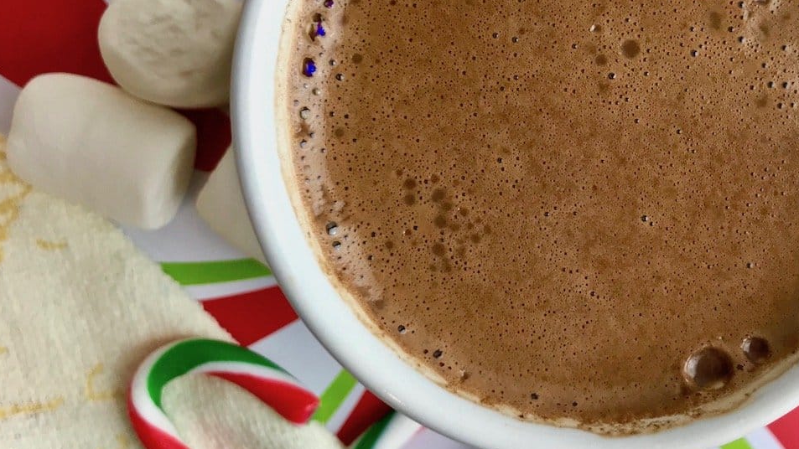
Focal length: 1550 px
(1) What's the white marshmallow located at x=101, y=149's width? I need it in cm.
Solution: 1.9 cm wide.
(2) How long is it, the white marshmallow located at x=101, y=149? I need it in cm.
Solution: About 2.9 cm.
